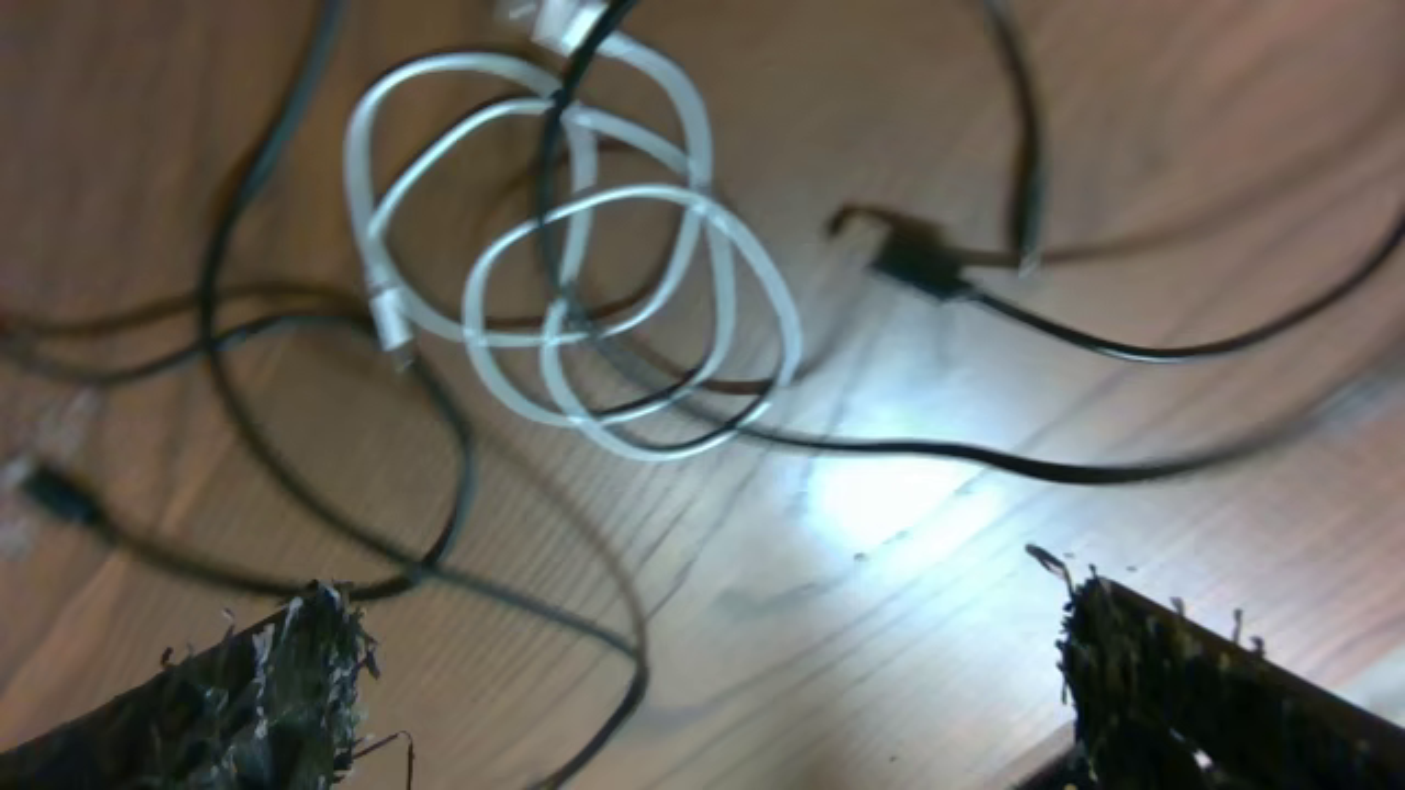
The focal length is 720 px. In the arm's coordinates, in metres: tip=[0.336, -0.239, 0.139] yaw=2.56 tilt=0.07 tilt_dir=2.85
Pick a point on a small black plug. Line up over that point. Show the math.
Small black plug: pixel (914, 260)
Where the gripper would land: (667, 317)
Offset right in the image ≈ 0.079 m
Offset up in the image ≈ 0.018 m
Image right, in the arm's axes = (cos(yaw), sin(yaw)) = (cos(2.56), sin(2.56)) = (-0.836, 0.549)
Image up, in the arm's axes = (-sin(yaw), cos(yaw)) = (-0.549, -0.836)
Move = offset right * image right + offset up * image up = 0.079 * (-0.836, 0.549) + 0.018 * (-0.549, -0.836) = (-0.076, 0.028) m
New position = tip + move = (0.336, -0.239) + (-0.076, 0.028) = (0.260, -0.211) m
Distance to move = sqrt((-0.076)^2 + 0.028^2) = 0.081 m
Lined up already (within 0.02 m)? 0.081 >= 0.02, so no
